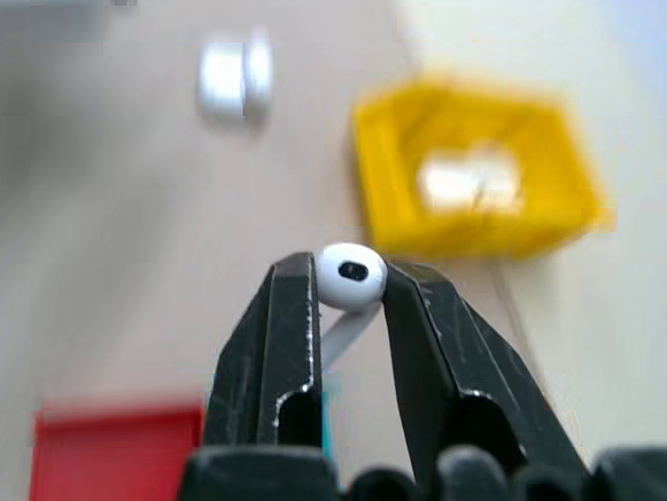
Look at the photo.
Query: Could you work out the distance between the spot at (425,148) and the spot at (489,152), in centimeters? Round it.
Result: about 6 cm
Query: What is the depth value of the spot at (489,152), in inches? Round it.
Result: about 15 in
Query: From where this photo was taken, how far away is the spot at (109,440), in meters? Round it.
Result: about 0.22 m
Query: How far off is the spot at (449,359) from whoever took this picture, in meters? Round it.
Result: about 0.06 m
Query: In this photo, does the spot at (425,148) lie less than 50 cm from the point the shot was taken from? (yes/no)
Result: yes
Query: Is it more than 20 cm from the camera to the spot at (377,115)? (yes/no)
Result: yes
